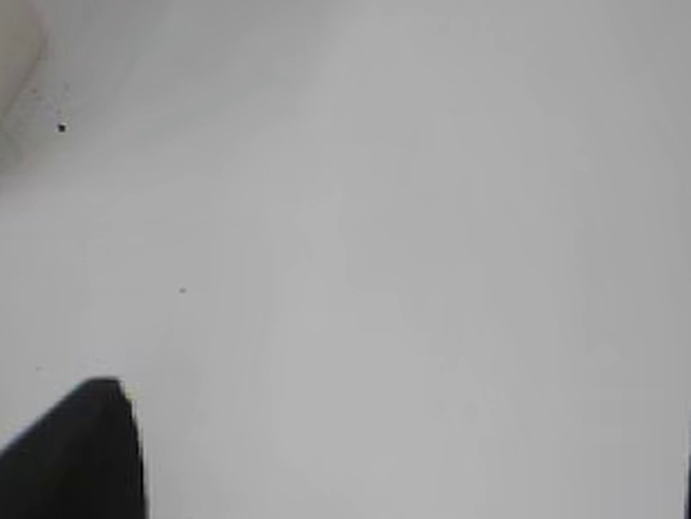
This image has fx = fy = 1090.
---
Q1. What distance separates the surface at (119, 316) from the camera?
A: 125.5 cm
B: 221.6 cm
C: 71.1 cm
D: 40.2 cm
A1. D

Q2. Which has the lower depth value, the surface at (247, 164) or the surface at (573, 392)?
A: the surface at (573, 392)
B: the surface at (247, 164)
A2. A

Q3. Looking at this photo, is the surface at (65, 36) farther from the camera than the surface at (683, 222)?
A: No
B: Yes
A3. B

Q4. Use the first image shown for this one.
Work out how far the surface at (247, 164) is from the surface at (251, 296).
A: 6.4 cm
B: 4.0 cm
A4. A

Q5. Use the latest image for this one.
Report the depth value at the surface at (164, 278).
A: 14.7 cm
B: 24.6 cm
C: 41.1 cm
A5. C

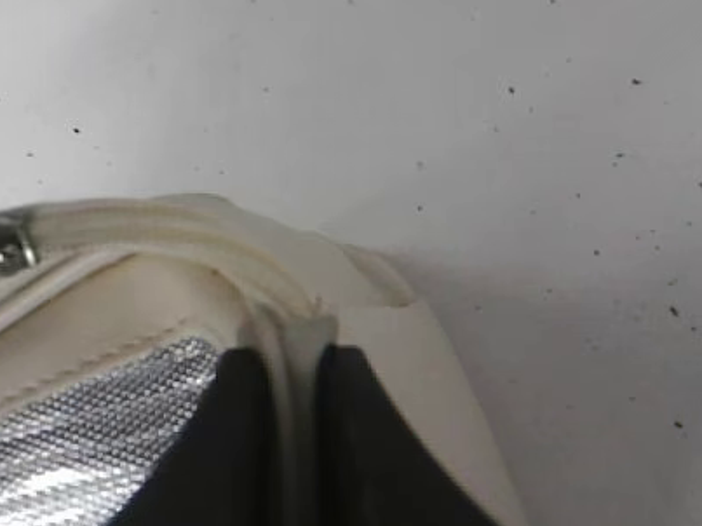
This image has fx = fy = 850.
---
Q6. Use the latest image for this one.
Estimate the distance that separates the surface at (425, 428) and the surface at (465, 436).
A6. 1.6 cm

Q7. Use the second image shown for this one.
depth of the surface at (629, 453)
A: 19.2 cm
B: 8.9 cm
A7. A

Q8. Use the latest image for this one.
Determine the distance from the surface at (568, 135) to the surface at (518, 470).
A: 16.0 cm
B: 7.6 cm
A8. B

